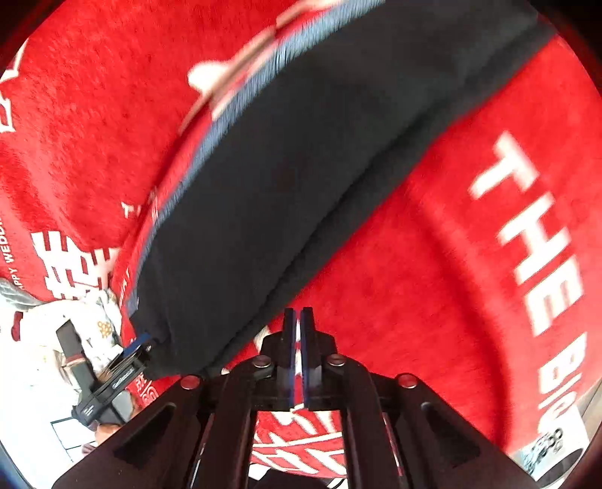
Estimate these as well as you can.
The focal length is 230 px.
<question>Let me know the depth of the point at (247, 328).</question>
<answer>192 millimeters</answer>
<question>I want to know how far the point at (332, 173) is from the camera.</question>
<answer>141 millimeters</answer>
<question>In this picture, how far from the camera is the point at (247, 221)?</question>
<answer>180 millimeters</answer>
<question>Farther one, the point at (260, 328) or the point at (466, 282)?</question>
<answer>The point at (260, 328)</answer>
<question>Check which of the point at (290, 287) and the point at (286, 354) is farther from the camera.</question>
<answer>The point at (290, 287)</answer>
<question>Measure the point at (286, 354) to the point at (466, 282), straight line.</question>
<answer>100 millimeters</answer>
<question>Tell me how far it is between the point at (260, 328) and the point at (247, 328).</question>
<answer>17 millimeters</answer>
